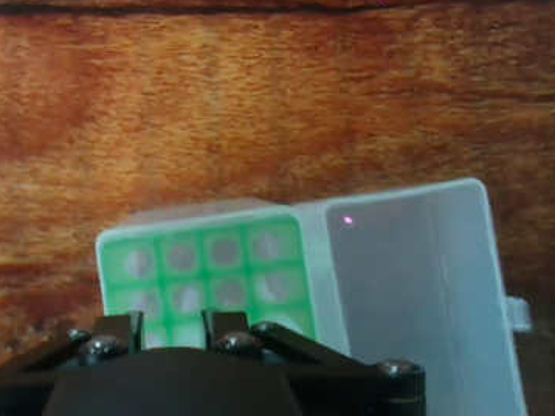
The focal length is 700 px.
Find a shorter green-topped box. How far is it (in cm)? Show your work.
Location: (194, 260)
Edges: (103, 291), (304, 265)
Apparent span = sqrt((304 - 103)**2 + (291 - 265)**2) = 203 px
Real span ~ 8.3 cm
Depth = focal length * real span / apparent span = 700 * 8.3 / 203 = 28.6 cm
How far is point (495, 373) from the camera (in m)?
0.333
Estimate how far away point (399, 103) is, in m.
0.423
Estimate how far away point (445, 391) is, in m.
0.376
